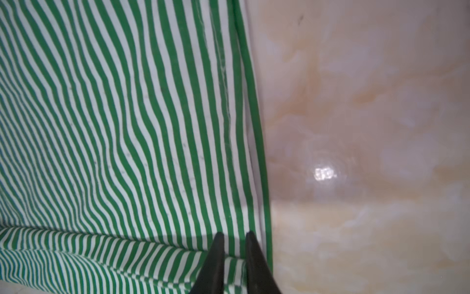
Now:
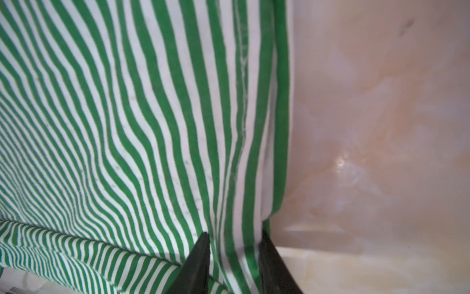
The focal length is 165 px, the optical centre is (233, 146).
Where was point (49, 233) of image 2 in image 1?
[52, 232]
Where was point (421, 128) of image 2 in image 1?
[325, 80]
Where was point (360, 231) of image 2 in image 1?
[308, 170]
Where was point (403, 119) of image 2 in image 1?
[313, 76]
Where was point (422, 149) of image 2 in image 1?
[330, 95]
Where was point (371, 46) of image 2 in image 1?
[284, 32]
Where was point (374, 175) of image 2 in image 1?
[306, 120]
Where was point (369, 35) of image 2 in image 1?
[281, 26]
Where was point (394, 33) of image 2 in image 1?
[295, 24]
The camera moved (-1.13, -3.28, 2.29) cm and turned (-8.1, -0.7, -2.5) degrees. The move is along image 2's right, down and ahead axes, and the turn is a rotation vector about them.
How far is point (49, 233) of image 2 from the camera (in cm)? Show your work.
Match in image 1: (52, 232)
Lens distortion: small, but non-square pixels can throw off triangulation
Depth ≈ 18.2 cm
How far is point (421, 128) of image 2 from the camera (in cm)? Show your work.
Match in image 1: (325, 80)
Lens distortion: small
With the camera's turn undone = (325, 80) rotated by (8.1, 0.7, 2.5) degrees = (338, 55)
Shift in x = 338 − 421 = -83 px
Pixels from centre = 338 − 233 = 105 px
Depth = (focal length × move right − pixels from centre × move ahead) / shift = (165 × (-1.13) − 105 × 2.29) / (-83) = (-186.45 − 240.45) / (-83) = -426.9 / (-83) = 5.1 cm
